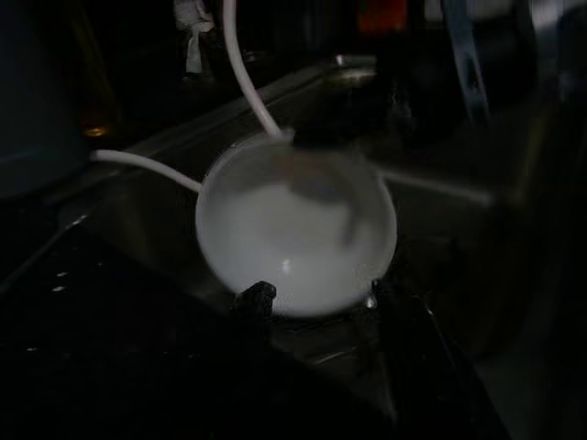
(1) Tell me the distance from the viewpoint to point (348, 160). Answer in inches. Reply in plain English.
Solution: Measured from the camera, point (348, 160) is 10.3 inches away.
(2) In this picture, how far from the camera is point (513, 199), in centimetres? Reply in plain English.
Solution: From where the picture was taken, point (513, 199) is about 50.8 centimetres away.
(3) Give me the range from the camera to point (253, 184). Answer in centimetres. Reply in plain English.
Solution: The estimated depth of point (253, 184) from the camera is 27.9 centimetres.
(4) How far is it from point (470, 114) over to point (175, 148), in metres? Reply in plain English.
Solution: Point (470, 114) and point (175, 148) sit about 0.297 metres from each other.
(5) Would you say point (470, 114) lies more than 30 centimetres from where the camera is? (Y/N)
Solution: N
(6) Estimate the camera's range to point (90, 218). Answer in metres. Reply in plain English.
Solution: Relative to the camera, point (90, 218) sits at a depth of 0.303 metres.
